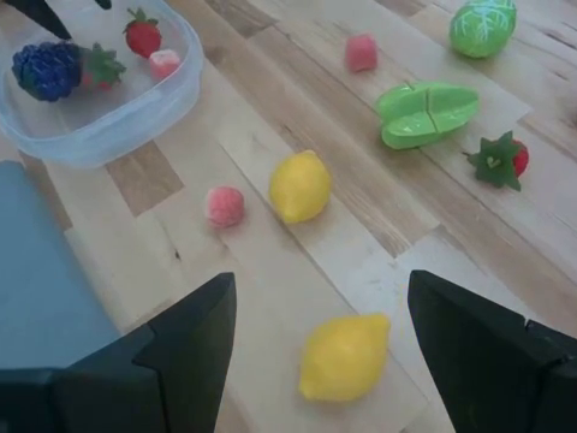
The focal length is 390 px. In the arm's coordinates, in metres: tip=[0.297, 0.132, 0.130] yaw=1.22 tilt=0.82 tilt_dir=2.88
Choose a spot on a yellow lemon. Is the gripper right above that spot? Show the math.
Yellow lemon: at (345, 349)
Where the gripper would land: (327, 346)
Gap right in the image ~ 0.010 m
Gap up in the image ~ -0.003 m
Image right, in the arm's axes = (cos(yaw), sin(yaw)) = (cos(1.22), sin(1.22)) = (0.344, 0.939)
Image up, in the arm's axes = (-sin(yaw), cos(yaw)) = (-0.939, 0.344)
Move = gap right * image right + gap up * image up = 0.010 * (0.344, 0.939) + (-0.003) * (-0.939, 0.344) = (0.006, 0.008) m
Goal = tip + move = (0.297, 0.132) + (0.006, 0.008) = (0.303, 0.140) m
Distance to move = sqrt(0.006**2 + 0.008**2) = 0.010 m
Lined up (within 0.02 m)? 0.010 < 0.02, so yes
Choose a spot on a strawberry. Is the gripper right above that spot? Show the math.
Strawberry: at (142, 31)
Where the gripper would land: (327, 346)
Gap right in the image ~ -0.157 m
Gap up in the image ~ 0.280 m
Image right, in the arm's axes = (cos(yaw), sin(yaw)) = (cos(1.22), sin(1.22)) = (0.344, 0.939)
Image up, in the arm's axes = (-sin(yaw), cos(yaw)) = (-0.939, 0.344)
Move = gap right * image right + gap up * image up = -0.157 * (0.344, 0.939) + 0.280 * (-0.939, 0.344) = (-0.317, -0.051) m
Goal = tip + move = (0.297, 0.132) + (-0.317, -0.051) = (-0.020, 0.081) m
Distance to move = sqrt((-0.317)**2 + (-0.051)**2) = 0.321 m
Lined up (within 0.02 m)? 0.321 >= 0.02, so no
